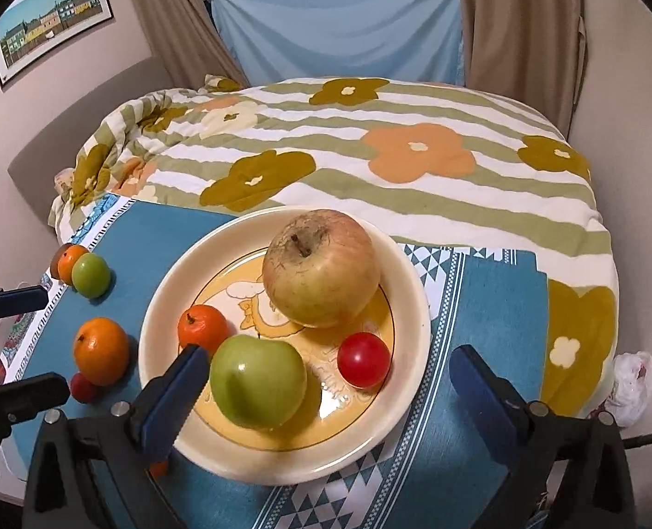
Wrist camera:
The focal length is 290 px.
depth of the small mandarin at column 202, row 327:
6.7 in
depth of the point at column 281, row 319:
7.8 in
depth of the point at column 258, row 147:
29.9 in
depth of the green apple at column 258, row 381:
4.9 in
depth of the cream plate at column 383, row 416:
5.0 in
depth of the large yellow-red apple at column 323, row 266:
5.8 in
